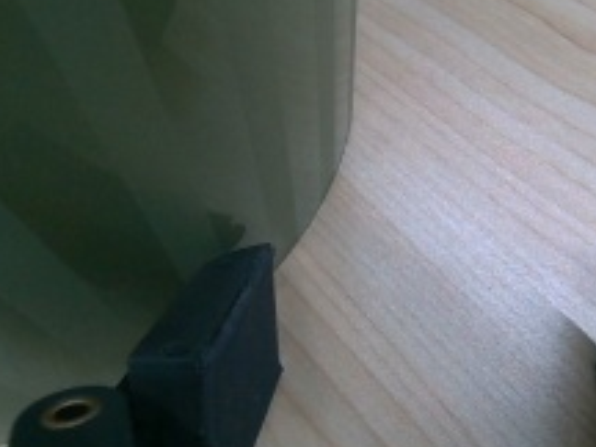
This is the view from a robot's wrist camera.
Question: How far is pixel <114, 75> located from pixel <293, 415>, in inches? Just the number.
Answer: 2.5

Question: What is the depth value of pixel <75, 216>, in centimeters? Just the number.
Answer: 7.5

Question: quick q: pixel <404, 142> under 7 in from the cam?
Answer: yes

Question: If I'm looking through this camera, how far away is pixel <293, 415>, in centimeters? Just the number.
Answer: 10.3

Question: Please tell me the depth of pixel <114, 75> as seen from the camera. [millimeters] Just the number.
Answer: 66

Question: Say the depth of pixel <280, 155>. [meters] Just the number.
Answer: 0.098

